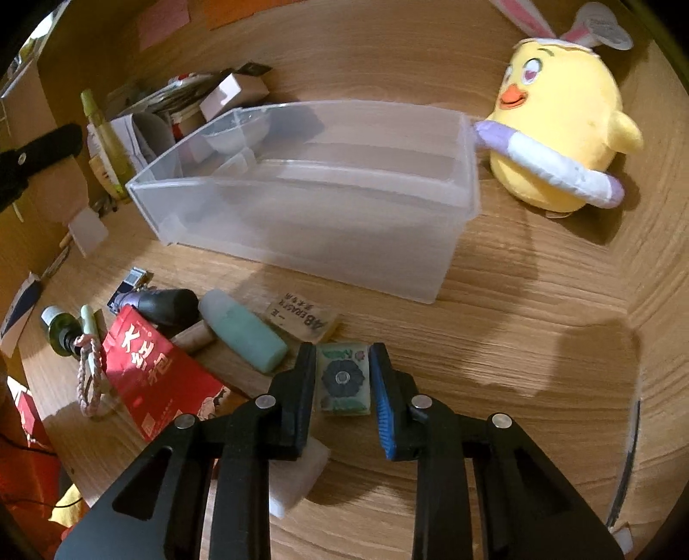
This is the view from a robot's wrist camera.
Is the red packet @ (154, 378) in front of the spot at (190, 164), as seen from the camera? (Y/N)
Y

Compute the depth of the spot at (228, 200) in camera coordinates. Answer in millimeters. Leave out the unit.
141

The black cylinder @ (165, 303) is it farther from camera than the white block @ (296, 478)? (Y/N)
Y

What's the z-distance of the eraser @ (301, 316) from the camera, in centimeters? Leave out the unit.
14.9

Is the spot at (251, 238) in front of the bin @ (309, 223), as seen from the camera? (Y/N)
N

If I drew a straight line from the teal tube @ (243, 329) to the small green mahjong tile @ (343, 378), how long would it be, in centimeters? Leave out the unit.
6.5

